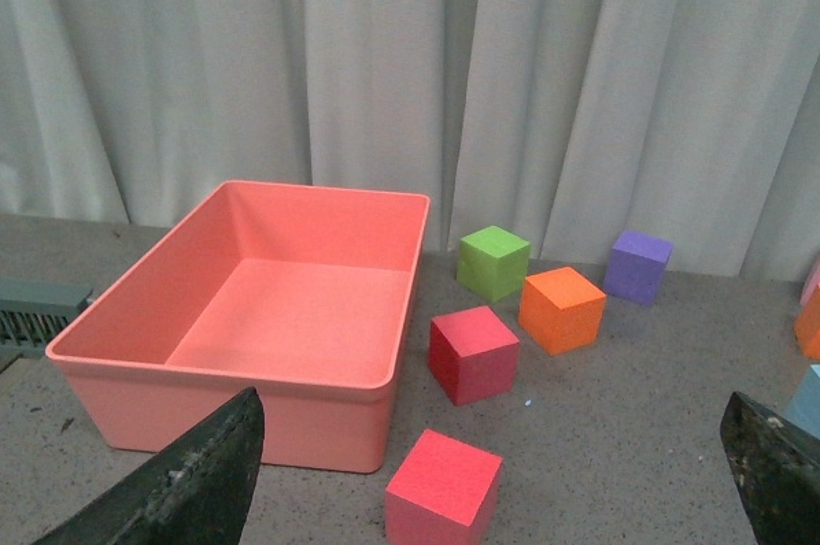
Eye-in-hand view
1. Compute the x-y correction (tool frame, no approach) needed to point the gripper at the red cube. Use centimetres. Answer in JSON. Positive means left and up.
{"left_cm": 1, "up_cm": -20}
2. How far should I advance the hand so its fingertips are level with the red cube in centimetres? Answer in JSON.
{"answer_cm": 15}
